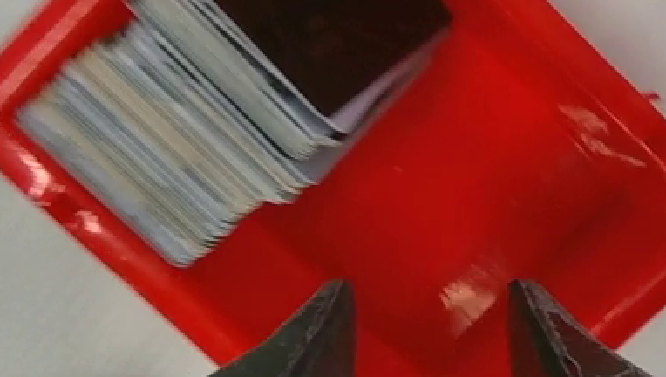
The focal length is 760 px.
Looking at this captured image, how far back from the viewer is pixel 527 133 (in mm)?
251

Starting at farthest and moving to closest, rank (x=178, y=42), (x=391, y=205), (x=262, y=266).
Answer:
1. (x=391, y=205)
2. (x=262, y=266)
3. (x=178, y=42)

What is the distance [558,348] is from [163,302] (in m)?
0.116

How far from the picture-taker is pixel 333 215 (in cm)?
26.1

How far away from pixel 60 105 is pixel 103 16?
24 mm

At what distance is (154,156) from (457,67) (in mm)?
109

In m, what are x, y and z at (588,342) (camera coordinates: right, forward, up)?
(0.036, 0.102, -0.022)

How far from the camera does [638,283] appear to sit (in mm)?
211

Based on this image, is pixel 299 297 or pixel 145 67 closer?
pixel 145 67

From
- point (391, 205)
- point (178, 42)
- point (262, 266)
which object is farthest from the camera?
point (391, 205)

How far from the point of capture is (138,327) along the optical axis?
10.76 inches

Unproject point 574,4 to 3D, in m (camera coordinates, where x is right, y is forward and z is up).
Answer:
(0.080, 0.243, 0.061)

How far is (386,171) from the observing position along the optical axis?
0.257m

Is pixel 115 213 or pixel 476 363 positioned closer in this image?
pixel 115 213

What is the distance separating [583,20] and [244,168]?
0.423 ft

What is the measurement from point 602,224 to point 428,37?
8.9cm

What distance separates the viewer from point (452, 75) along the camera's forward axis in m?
0.250

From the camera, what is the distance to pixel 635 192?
0.229 m

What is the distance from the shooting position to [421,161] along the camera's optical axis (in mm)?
255

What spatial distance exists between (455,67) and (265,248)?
8.7 cm

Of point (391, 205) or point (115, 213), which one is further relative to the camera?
point (391, 205)

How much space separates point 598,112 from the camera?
0.182 m

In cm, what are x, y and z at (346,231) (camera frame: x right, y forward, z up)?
(0.5, 26.1, -1.5)
